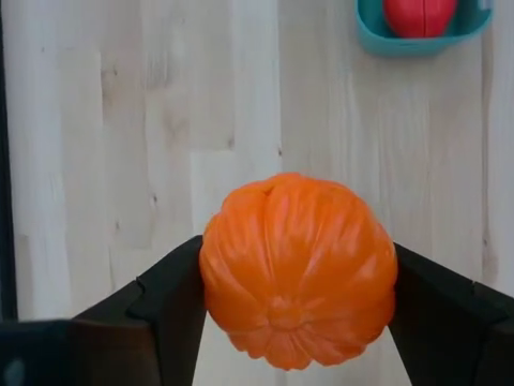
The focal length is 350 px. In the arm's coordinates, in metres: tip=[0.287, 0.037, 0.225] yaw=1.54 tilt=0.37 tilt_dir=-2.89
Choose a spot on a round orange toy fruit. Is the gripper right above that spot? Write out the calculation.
Round orange toy fruit: at (299, 263)
Spot straight below the gripper: (299, 257)
Offset right in the picture ~ 0.001 m
Offset up in the picture ~ 0.004 m
Picture right, in the arm's axes = (cos(yaw), sin(yaw)) = (cos(1.54), sin(1.54)) = (0.031, 1.000)
Picture up, in the arm's axes = (-sin(yaw), cos(yaw)) = (-1.000, 0.031)
Move = offset right * picture right + offset up * picture up = 0.001 * (0.031, 1.000) + 0.004 * (-1.000, 0.031) = (-0.004, 0.001) m
Target = tip + move = (0.287, 0.037) + (-0.004, 0.001) = (0.283, 0.038) m
Distance to move = sqrt((-0.004)**2 + 0.001**2) = 0.004 m
Lined up (within 0.02 m)? 0.004 < 0.02, so yes
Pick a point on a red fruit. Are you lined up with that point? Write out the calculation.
Red fruit: at (418, 17)
Spot straight below the gripper: (299, 257)
Offset right in the picture ~ 0.092 m
Offset up in the picture ~ 0.164 m
Picture right, in the arm's axes = (cos(yaw), sin(yaw)) = (cos(1.54), sin(1.54)) = (0.031, 1.000)
Picture up, in the arm's axes = (-sin(yaw), cos(yaw)) = (-1.000, 0.031)
Move = offset right * picture right + offset up * picture up = 0.092 * (0.031, 1.000) + 0.164 * (-1.000, 0.031) = (-0.161, 0.097) m
Target = tip + move = (0.287, 0.037) + (-0.161, 0.097) = (0.126, 0.134) m
Distance to move = sqrt((-0.161)**2 + 0.097**2) = 0.188 m
Lined up (within 0.02 m)? 0.188 >= 0.02, so no
